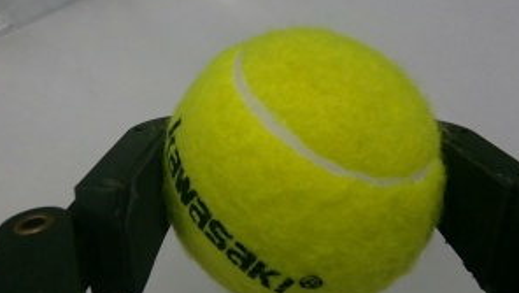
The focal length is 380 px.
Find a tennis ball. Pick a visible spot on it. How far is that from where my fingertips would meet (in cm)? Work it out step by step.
Where the fingertips would meet: at (294, 143), depth ≈ 11.2 cm
Tennis ball: at (304, 172), depth ≈ 6.7 cm
Ahead = object depth − fingertip depth = 6.7 − 11.2 = -4.5 cm
Right of the fingertips ≈ -0.2 cm
Down from the fingertips ≈ 0.3 cm
Straight-line distance = √(ahead² + right² + down²) = √((-4.5)² + (-0.2)² + 0.3²) = 4.5 cm
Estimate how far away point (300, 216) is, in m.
0.067
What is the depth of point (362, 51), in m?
0.083
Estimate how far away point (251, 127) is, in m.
0.070
